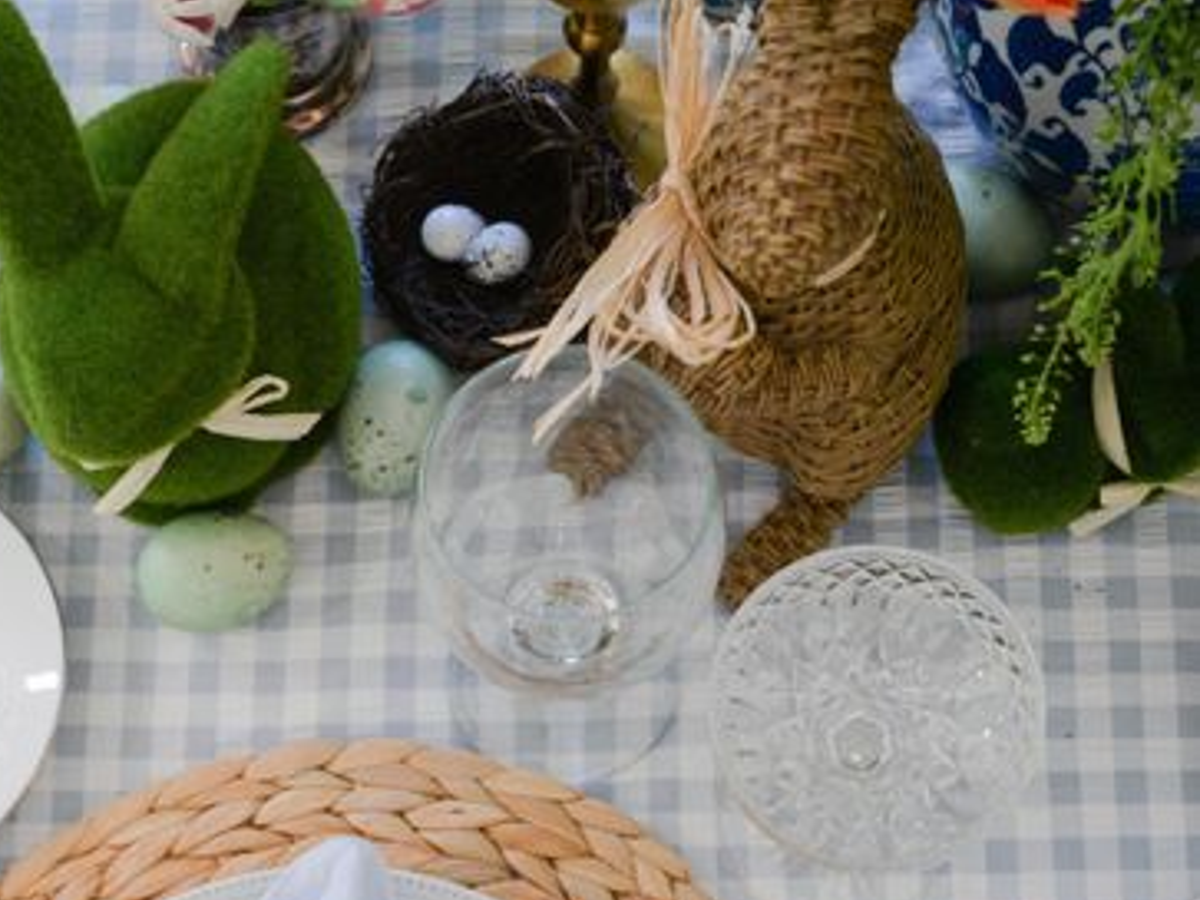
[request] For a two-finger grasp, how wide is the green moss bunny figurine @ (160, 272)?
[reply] around 0.4 ft
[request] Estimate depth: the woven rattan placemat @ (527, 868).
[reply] around 4.3 ft
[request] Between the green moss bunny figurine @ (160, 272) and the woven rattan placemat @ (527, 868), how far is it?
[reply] around 0.8 ft
